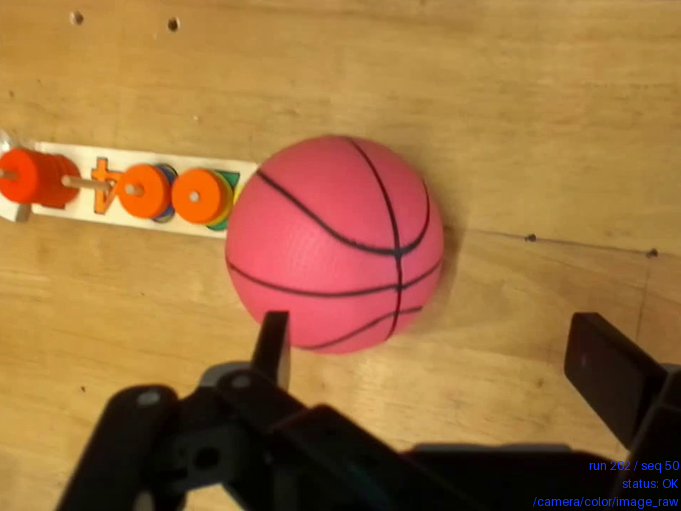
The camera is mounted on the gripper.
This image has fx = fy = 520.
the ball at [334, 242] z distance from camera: 0.252 m
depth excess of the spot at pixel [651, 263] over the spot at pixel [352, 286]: 0.054 m
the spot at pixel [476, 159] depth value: 0.331 m
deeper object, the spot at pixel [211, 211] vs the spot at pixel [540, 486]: the spot at pixel [211, 211]
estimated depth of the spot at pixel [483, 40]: 0.325 m
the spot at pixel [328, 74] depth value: 0.348 m
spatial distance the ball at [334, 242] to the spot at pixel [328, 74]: 0.150 m
